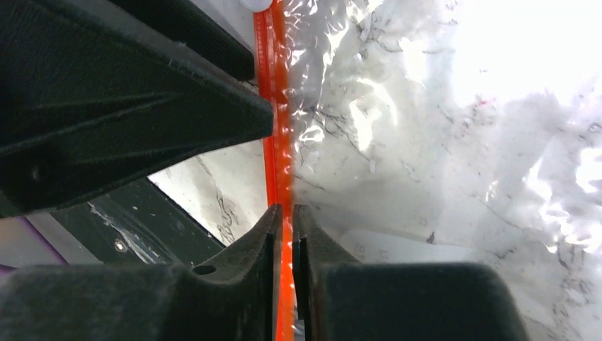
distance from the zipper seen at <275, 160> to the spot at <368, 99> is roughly 5.3 centimetres
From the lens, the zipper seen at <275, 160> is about 15.0 centimetres away.
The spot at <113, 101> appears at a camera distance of 8.4 centimetres.
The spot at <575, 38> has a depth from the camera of 9.0 centimetres.
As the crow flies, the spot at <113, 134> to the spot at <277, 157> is 7.3 centimetres.
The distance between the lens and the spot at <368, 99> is 12.3 centimetres.
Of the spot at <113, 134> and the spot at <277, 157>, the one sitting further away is the spot at <277, 157>.
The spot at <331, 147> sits 13.8 centimetres from the camera.
